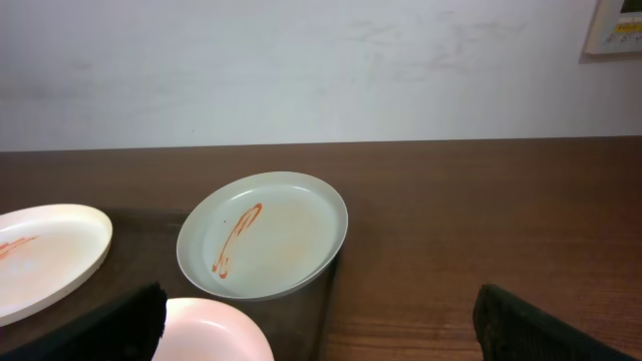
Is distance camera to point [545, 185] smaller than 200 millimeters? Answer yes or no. no
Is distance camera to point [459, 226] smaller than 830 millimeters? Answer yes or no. yes
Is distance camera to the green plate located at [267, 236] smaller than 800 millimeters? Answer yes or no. yes
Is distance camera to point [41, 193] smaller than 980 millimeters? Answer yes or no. yes
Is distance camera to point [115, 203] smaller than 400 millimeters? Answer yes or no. no
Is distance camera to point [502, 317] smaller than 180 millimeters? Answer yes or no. yes
